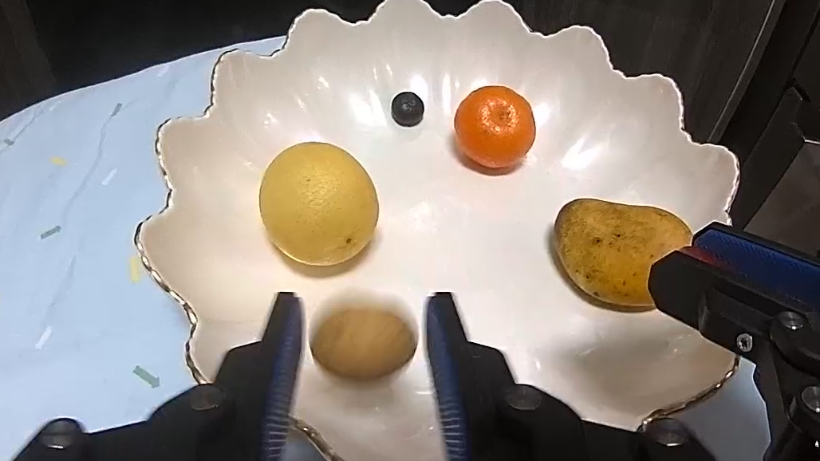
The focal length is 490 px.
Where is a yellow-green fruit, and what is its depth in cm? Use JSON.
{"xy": [318, 198], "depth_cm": 20.7}
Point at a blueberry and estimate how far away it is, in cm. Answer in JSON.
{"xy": [407, 105], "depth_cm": 30.3}
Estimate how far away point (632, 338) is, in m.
0.197
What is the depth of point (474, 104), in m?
0.266
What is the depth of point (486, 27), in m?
0.304
